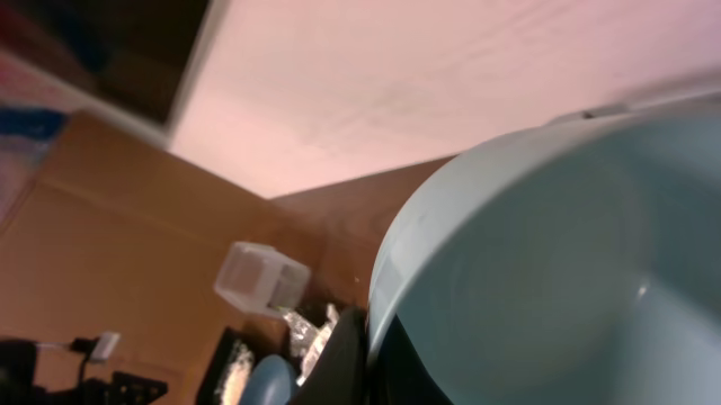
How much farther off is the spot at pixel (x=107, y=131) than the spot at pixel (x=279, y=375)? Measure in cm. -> approx. 45 centimetres
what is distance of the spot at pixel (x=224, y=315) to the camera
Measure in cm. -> approx. 110 centimetres
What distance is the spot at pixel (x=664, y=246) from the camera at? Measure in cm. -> approx. 10 centimetres
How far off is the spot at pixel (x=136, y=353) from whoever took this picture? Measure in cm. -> approx. 106 centimetres
